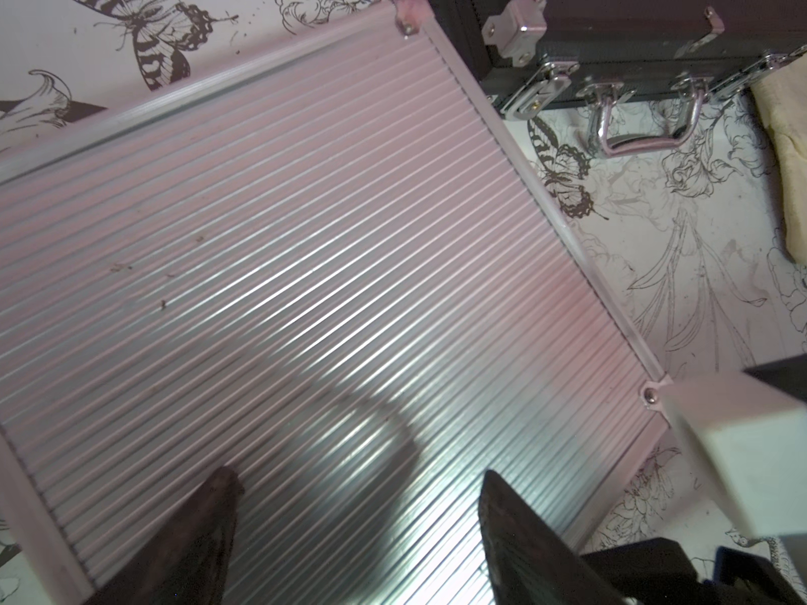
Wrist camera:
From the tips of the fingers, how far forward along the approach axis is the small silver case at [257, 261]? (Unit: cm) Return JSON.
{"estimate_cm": 5.1}
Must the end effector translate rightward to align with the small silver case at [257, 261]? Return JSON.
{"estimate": false}
